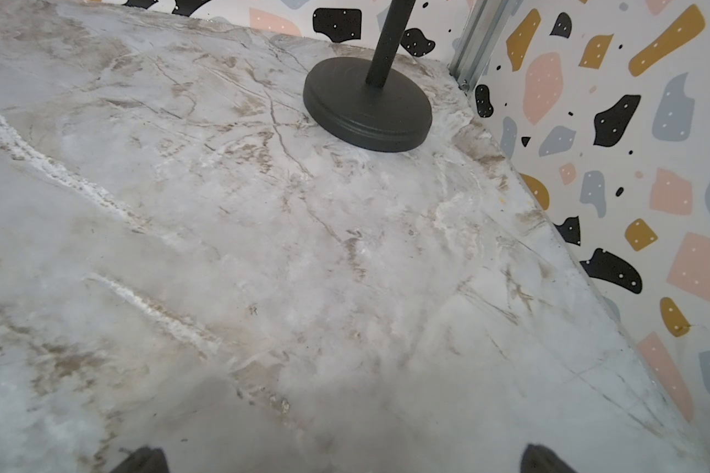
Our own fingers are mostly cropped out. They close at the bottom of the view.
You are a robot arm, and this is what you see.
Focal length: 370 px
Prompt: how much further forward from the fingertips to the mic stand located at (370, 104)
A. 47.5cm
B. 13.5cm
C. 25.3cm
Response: C. 25.3cm

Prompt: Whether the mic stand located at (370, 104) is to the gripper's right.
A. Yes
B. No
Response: A. Yes

